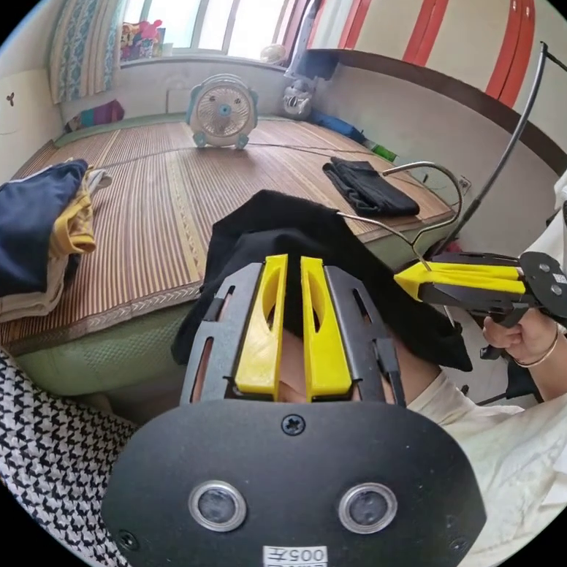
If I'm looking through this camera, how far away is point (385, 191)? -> It's about 77.7 centimetres away.
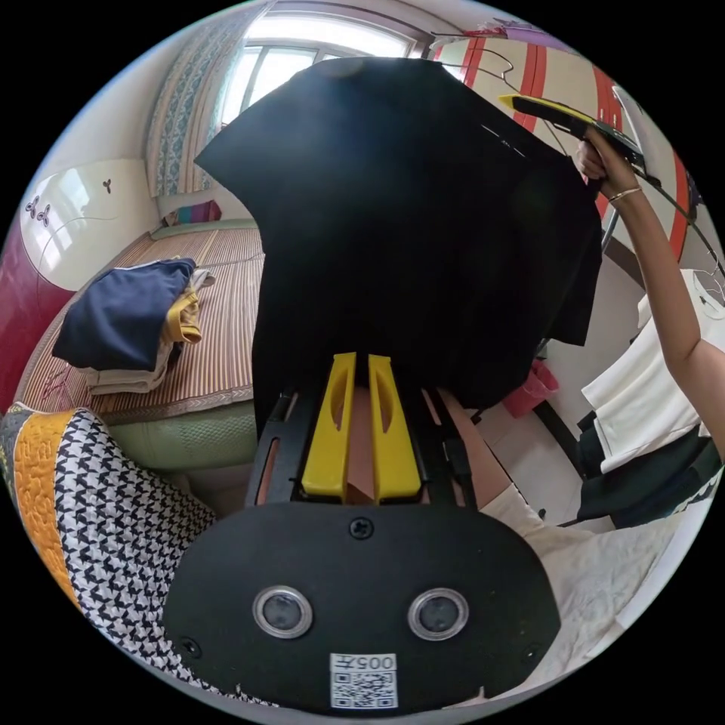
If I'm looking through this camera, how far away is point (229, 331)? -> It's about 51.6 centimetres away.
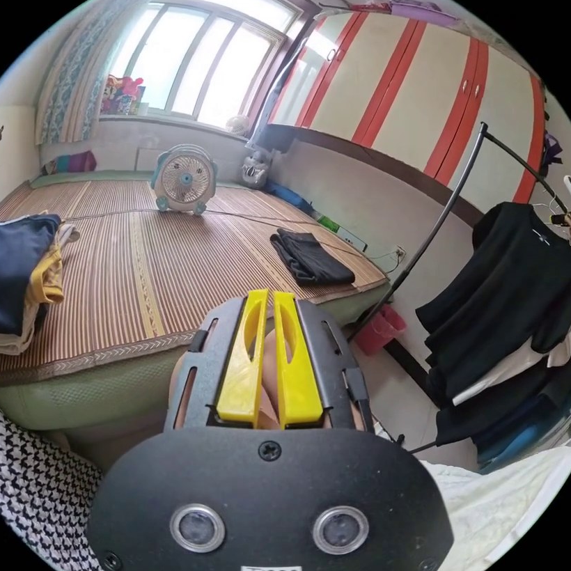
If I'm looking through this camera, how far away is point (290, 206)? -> It's about 193.6 centimetres away.
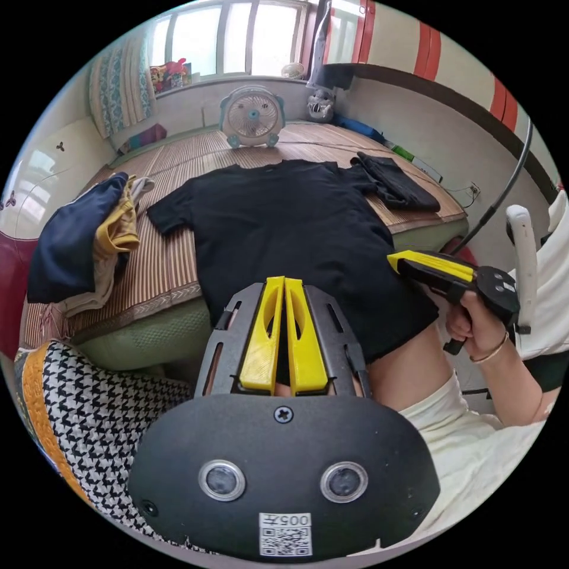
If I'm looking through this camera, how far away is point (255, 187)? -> It's about 40.9 centimetres away.
